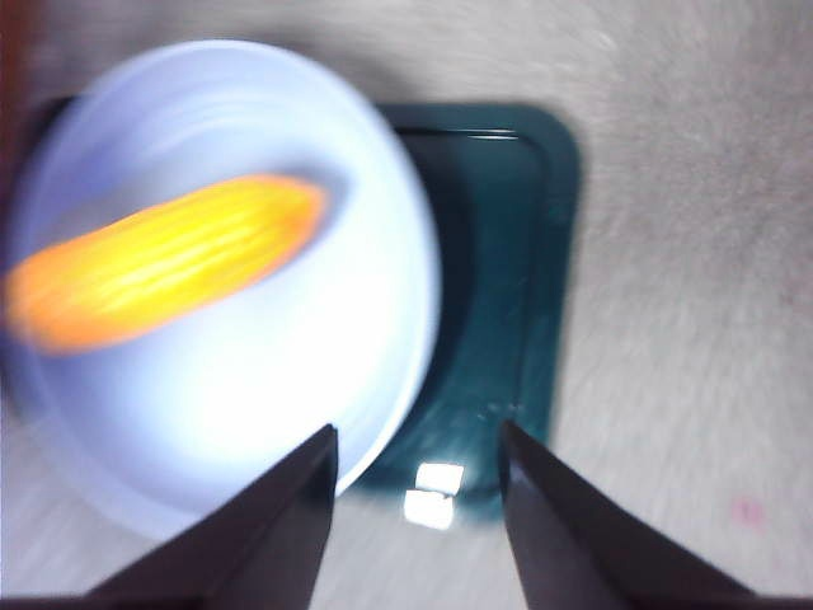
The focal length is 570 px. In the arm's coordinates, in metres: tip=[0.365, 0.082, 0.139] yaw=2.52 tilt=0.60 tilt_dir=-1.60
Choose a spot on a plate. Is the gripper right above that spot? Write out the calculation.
Plate: at (318, 369)
Spot straight below the gripper: (513, 409)
Gap right in the picture: about -0.082 m
Gap up in the picture: about 0.015 m
Picture right, in the arm's axes = (cos(yaw), sin(yaw)) = (cos(2.52), sin(2.52)) = (-0.813, 0.582)
Picture up, in the arm's axes = (-sin(yaw), cos(yaw)) = (-0.582, -0.813)
Move = gap right * picture right + gap up * picture up = -0.082 * (-0.813, 0.582) + 0.015 * (-0.582, -0.813) = (0.058, -0.060) m
New position = tip + move = (0.365, 0.082) + (0.058, -0.060) = (0.423, 0.022) m
Length of the move = sqrt(0.058^2 + (-0.060)^2) = 0.083 m
Lined up (within 0.02 m)? 0.083 >= 0.02, so no
